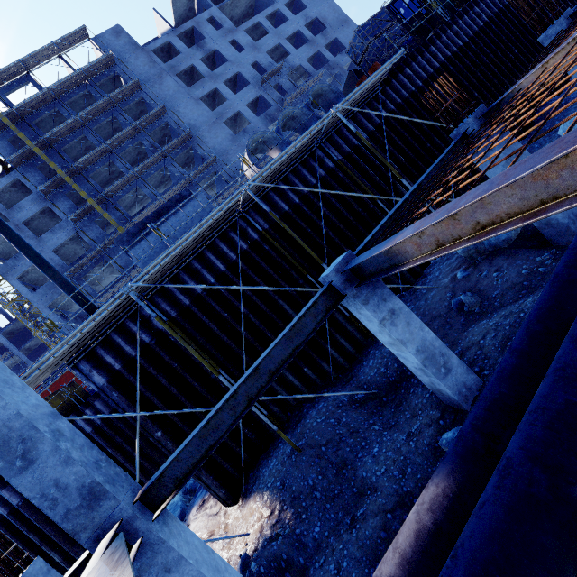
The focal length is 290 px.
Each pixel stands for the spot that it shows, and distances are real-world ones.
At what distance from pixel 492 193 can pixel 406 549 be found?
4095 millimetres

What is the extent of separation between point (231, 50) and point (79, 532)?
159 ft

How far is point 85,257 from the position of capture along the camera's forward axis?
28.2m

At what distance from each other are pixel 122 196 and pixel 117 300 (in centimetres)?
3056

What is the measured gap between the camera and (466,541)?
8.13ft

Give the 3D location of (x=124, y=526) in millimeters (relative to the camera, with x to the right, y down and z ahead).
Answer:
(-2136, 3101, 3766)

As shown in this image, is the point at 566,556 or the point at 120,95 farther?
the point at 120,95

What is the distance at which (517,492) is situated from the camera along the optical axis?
8.05 feet

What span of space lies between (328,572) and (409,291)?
7755mm

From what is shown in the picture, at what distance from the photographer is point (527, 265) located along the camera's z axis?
694 centimetres

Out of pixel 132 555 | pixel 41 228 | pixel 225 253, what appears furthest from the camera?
pixel 41 228

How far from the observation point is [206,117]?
1394 inches

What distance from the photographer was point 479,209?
2580 mm

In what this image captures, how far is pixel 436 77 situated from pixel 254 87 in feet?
106

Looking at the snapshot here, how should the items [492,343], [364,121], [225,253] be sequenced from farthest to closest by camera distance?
[364,121] → [225,253] → [492,343]

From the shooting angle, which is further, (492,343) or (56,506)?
(492,343)

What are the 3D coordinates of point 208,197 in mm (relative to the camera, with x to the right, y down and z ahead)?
(-9351, -10619, 33812)

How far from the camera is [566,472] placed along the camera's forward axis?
2396 mm

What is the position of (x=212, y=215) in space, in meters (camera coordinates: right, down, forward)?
(-2.05, -1.97, 7.75)

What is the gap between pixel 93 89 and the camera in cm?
3281

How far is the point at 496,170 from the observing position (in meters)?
6.80

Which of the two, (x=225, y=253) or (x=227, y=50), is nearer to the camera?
(x=225, y=253)

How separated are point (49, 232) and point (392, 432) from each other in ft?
119
